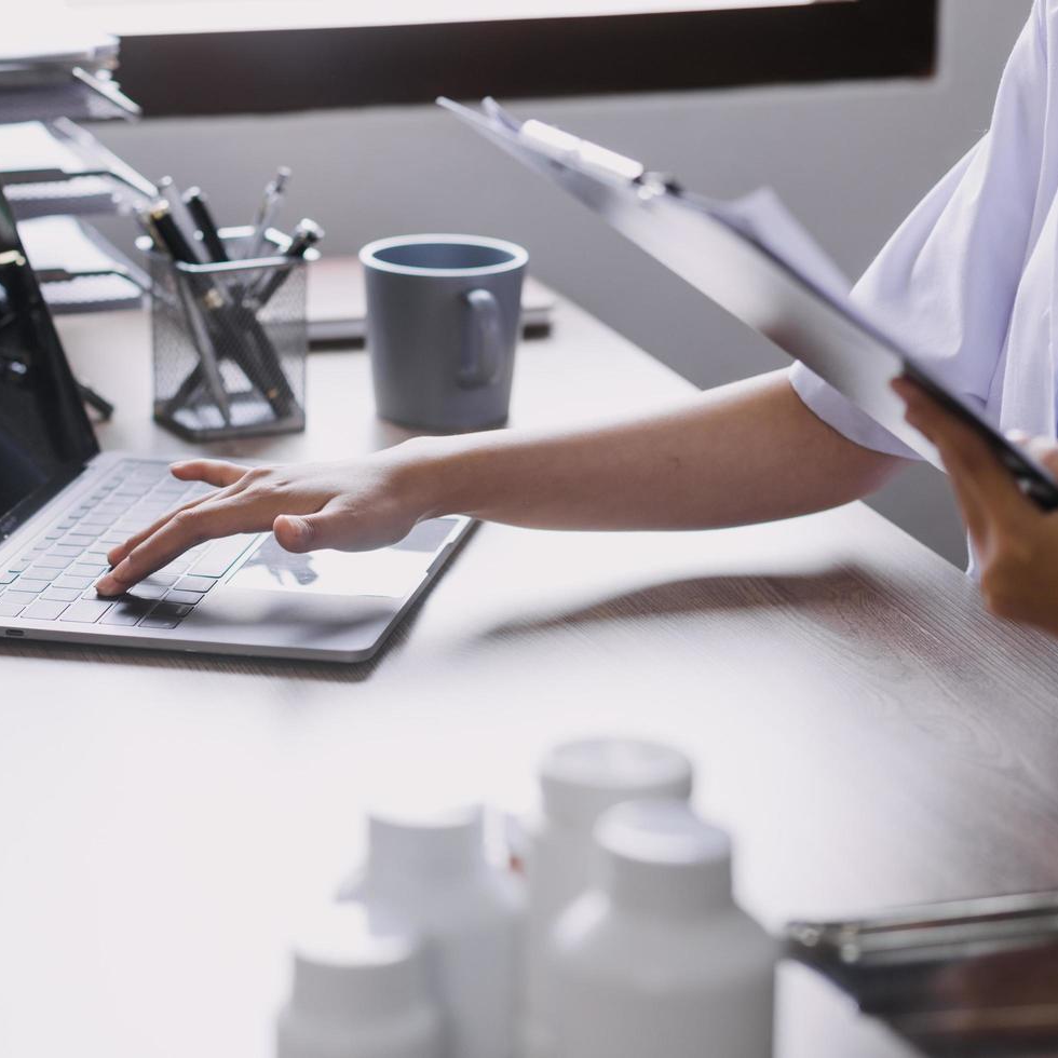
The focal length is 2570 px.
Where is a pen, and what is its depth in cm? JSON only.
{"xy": [191, 310], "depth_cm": 139.4}
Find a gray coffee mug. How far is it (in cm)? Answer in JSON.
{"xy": [443, 328], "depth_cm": 138.8}
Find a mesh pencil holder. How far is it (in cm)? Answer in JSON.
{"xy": [230, 341], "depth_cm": 140.4}
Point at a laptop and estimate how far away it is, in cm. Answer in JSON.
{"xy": [18, 422], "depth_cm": 129.5}
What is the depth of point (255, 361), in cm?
140.7
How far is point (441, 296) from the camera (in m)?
1.38
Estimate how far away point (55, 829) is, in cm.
100.6
